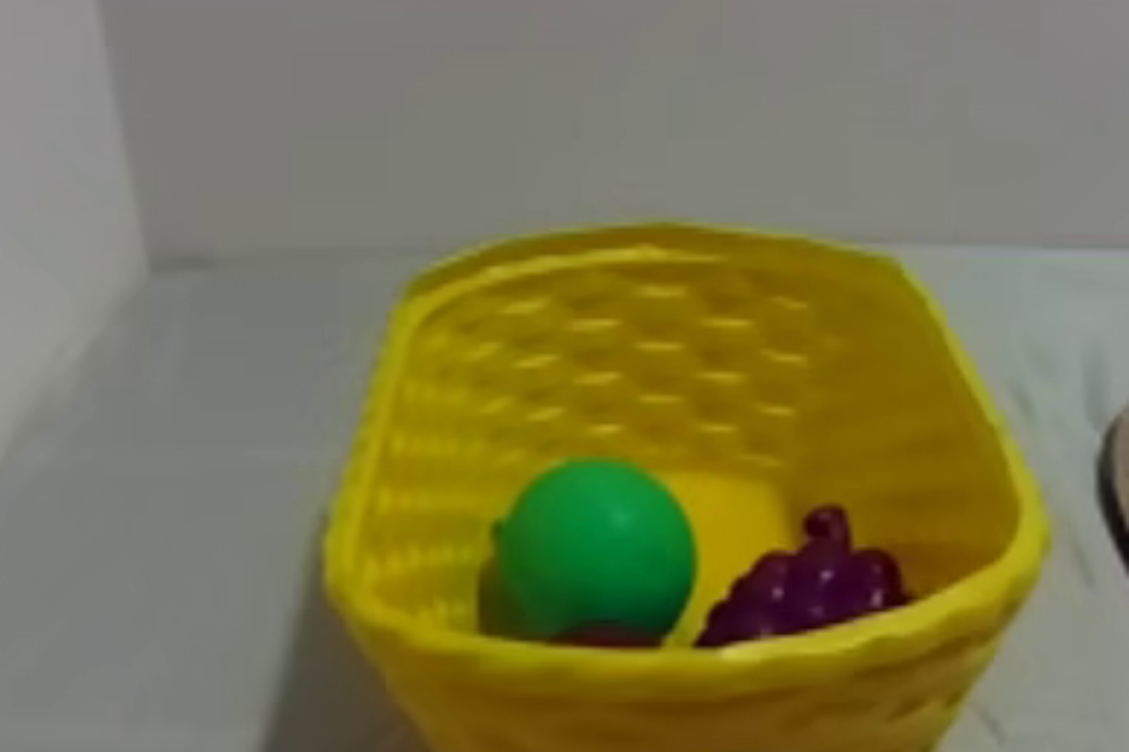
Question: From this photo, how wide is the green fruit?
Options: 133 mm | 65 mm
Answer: 65 mm

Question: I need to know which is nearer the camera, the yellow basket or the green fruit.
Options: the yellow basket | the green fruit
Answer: the green fruit

